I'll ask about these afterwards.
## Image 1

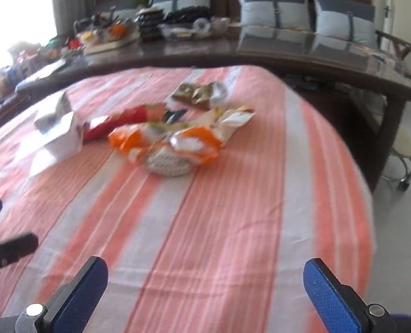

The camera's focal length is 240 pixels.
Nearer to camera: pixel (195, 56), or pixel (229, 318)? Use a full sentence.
Of pixel (195, 56) and pixel (229, 318), nearest the camera position is pixel (229, 318).
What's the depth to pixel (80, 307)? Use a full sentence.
Seen from the camera, pixel (80, 307) lies at a depth of 7.2 cm.
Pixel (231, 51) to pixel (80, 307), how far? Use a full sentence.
The 3D distance between pixel (231, 51) and pixel (80, 307) comes to 59.0 cm.
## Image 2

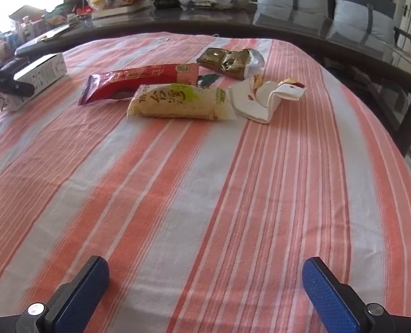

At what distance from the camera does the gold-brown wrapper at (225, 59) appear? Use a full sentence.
Seen from the camera, the gold-brown wrapper at (225, 59) lies at a depth of 27.8 cm.
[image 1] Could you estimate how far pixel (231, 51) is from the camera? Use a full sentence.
The depth of pixel (231, 51) is 53.9 cm.
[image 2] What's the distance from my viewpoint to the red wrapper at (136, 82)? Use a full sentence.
Seen from the camera, the red wrapper at (136, 82) lies at a depth of 21.1 cm.
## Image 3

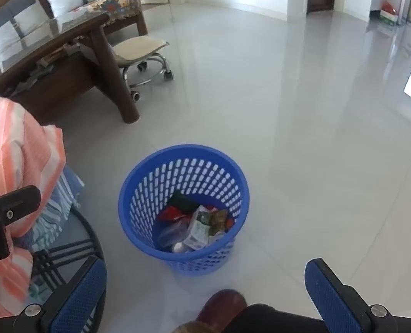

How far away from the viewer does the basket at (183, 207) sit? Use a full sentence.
Judging by eye, the basket at (183, 207) is 62.2 cm from the camera.
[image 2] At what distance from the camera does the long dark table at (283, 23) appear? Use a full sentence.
Judging by eye, the long dark table at (283, 23) is 51.8 cm from the camera.
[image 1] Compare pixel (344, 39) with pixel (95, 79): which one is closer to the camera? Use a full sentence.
Comparing pixel (344, 39) with pixel (95, 79), the nearer to the camera is pixel (95, 79).
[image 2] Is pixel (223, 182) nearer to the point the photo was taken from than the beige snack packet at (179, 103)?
yes
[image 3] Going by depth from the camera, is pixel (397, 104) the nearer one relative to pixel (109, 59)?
no
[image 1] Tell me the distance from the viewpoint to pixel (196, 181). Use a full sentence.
From the lens, pixel (196, 181) is about 22.0 cm away.
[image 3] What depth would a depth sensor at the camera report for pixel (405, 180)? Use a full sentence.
The distance between the lens and pixel (405, 180) is 69.5 cm.
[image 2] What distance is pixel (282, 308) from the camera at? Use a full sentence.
Measured from the camera, pixel (282, 308) is 9.4 cm away.
